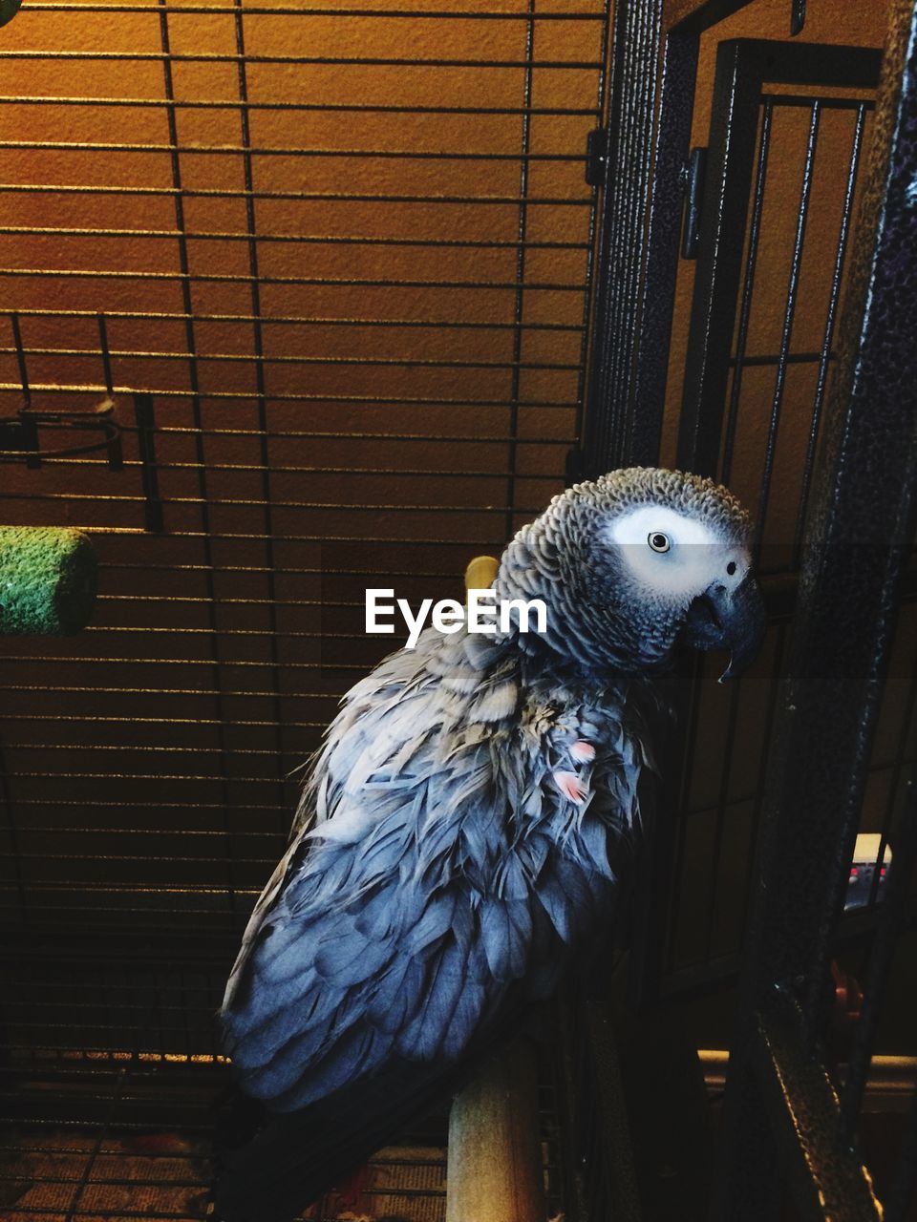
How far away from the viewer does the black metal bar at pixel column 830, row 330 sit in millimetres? 367 mm
